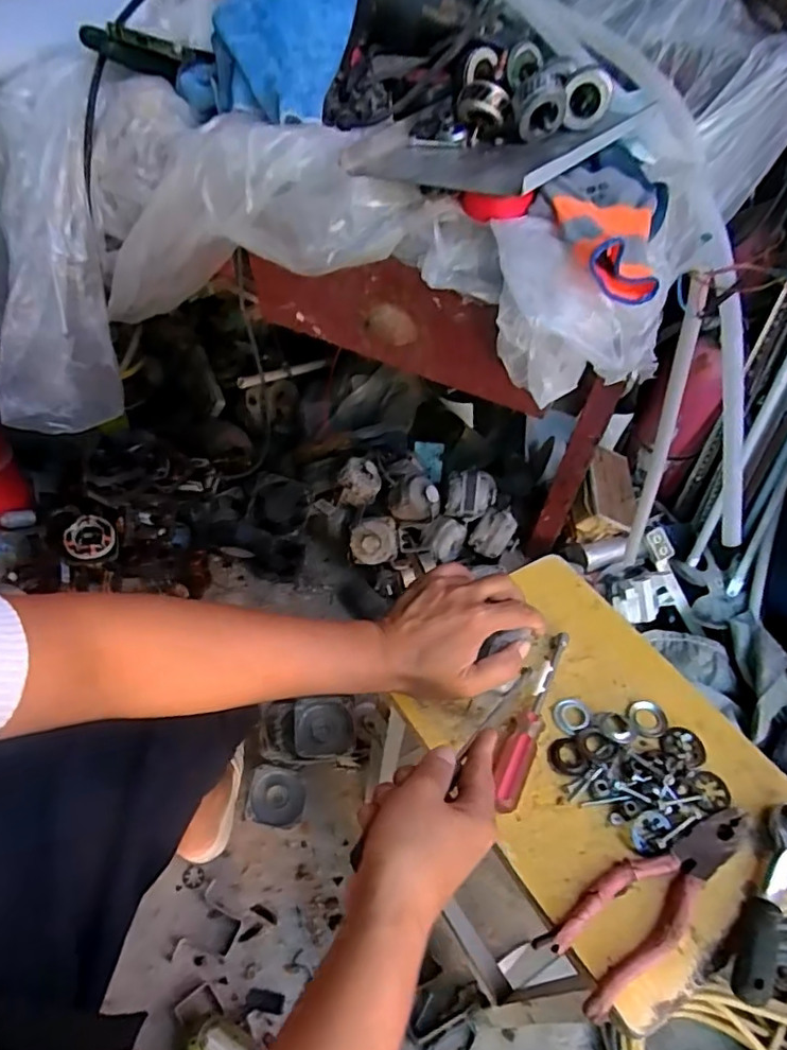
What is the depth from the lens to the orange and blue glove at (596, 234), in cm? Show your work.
Opposite edges: (576, 166), (657, 294)
Physical span parallel to the image plane ≈ 12.1 cm
Span in pixels = √((657 − 576)² + (294 − 166)²) = 151 px
Focal length ≈ 600 px
Distance = focal length × physical span / span in pixels = 600 × 12.1 / 151 = 48.1 cm
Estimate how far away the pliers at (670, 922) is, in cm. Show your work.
Opposite edges: (740, 845), (586, 1000)
Physical span parallel to the image plane ≈ 15.4 cm
Span in pixels = √((740 − 586)² + (1000 − 845)²) = 218 px
Distance = focal length × physical span / span in pixels = 600 × 15.4 / 218 = 42.4 cm
